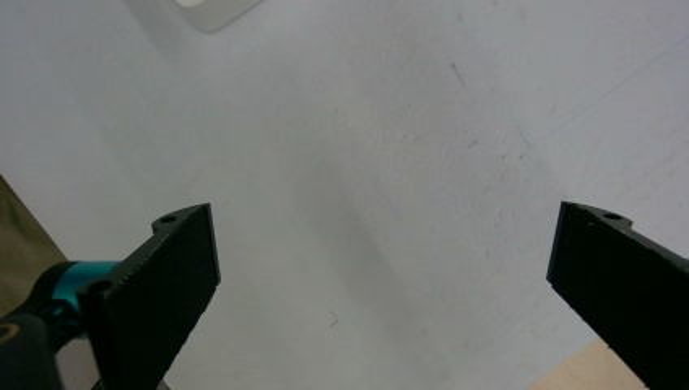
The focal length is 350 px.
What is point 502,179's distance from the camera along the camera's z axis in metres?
0.202

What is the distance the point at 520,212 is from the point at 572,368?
110mm

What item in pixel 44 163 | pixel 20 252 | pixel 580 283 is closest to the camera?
pixel 580 283

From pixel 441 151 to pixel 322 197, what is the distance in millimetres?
71

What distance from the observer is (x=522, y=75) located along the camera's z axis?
0.653ft

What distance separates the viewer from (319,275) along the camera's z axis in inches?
7.86

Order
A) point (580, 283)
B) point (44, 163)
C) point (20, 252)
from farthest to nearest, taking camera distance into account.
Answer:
1. point (20, 252)
2. point (44, 163)
3. point (580, 283)

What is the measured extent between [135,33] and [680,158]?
316 millimetres

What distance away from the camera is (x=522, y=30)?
0.648ft

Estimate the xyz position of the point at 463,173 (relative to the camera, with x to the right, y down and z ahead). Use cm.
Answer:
(6.8, -1.2, 20.1)

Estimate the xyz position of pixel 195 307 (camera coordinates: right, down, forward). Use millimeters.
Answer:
(-37, 29, 89)

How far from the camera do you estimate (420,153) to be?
0.199 m

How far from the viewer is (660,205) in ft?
0.684

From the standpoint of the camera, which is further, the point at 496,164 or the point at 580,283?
the point at 496,164

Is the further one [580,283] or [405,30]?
[405,30]

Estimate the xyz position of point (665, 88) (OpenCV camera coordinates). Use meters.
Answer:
(0.187, -0.062, 0.204)

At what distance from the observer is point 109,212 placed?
0.191 meters

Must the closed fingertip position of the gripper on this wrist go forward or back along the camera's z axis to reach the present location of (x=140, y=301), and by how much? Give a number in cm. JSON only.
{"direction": "back", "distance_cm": 4.7}

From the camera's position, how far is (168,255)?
0.076m

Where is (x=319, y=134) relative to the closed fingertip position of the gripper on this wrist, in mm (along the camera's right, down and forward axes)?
(-22, -40, 83)

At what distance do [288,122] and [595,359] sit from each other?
24.1 centimetres

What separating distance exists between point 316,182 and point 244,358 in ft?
0.354

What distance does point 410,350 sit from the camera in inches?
8.08

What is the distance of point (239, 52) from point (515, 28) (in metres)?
0.154

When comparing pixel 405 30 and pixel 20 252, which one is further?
pixel 20 252

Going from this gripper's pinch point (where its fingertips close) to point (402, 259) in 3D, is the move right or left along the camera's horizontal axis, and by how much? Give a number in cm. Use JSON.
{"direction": "right", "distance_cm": 2.4}

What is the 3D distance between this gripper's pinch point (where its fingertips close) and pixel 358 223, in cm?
8.7
